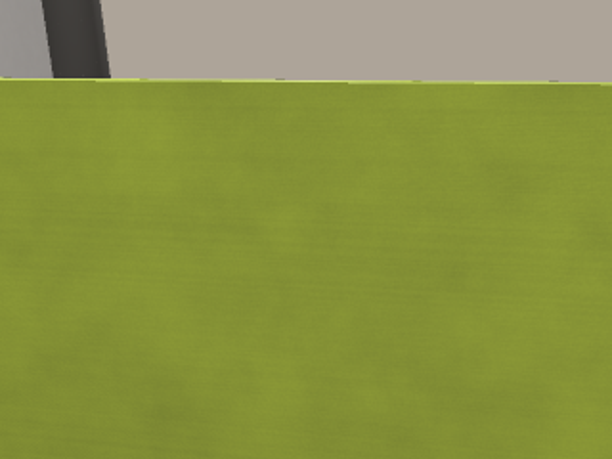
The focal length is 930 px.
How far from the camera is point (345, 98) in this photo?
12.40 inches

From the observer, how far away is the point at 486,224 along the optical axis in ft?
1.040

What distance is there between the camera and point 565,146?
309mm

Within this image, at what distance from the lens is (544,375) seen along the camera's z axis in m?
0.325
